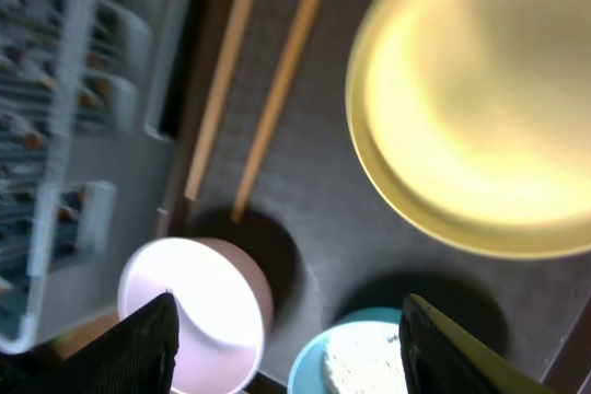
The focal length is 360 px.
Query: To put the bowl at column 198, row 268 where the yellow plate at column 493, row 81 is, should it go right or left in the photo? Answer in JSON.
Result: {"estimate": "right"}
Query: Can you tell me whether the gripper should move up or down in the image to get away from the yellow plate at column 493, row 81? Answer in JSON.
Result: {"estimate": "down"}
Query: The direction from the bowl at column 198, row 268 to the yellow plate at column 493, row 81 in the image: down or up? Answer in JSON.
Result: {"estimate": "up"}
